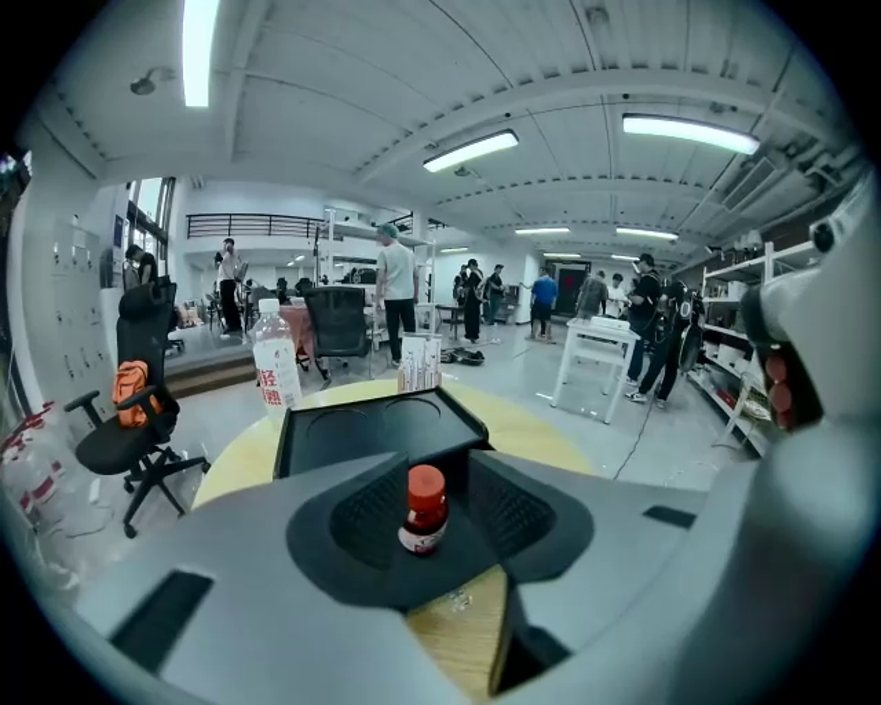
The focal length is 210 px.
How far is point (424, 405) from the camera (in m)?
0.310
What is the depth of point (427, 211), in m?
3.755
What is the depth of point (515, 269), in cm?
499.9
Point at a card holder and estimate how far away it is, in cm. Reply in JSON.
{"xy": [420, 362], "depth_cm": 47.1}
